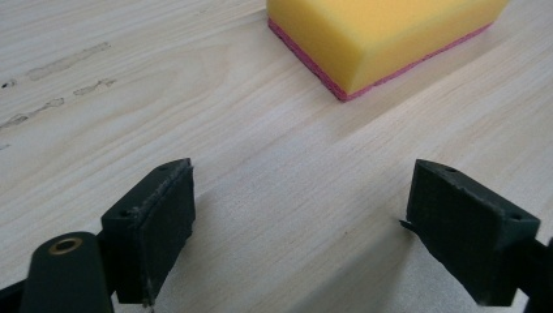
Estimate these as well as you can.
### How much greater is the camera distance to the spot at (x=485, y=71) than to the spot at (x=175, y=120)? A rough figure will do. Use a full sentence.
How much farther the spot at (x=485, y=71) is than the spot at (x=175, y=120) from the camera: 0.02 m.

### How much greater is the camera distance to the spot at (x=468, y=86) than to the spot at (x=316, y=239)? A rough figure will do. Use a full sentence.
How much farther the spot at (x=468, y=86) is than the spot at (x=316, y=239) from the camera: 0.04 m.

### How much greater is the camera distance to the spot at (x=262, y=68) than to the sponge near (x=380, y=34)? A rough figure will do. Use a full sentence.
How much farther the spot at (x=262, y=68) is than the sponge near (x=380, y=34) from the camera: 0.03 m.

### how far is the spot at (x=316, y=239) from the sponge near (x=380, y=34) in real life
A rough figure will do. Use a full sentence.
The Euclidean distance from the sponge near (x=380, y=34) to the spot at (x=316, y=239) measures 0.08 m.

